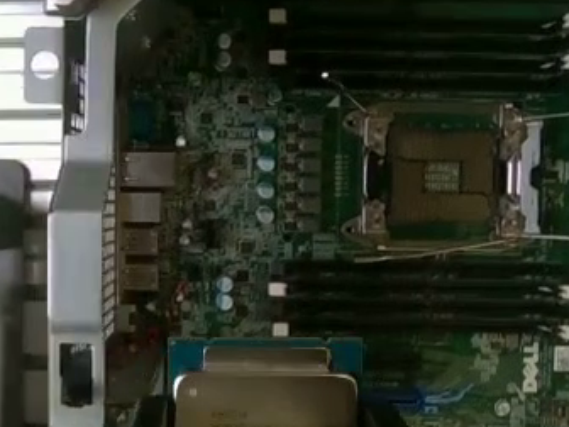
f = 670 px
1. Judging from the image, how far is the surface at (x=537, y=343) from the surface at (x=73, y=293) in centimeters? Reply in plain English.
Measured in 3D, the distance from the surface at (x=537, y=343) to the surface at (x=73, y=293) is 26.7 cm.
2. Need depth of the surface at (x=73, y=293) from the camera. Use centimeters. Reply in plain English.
The surface at (x=73, y=293) appears at a camera distance of 19.5 cm.
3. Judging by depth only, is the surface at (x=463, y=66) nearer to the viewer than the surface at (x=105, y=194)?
no
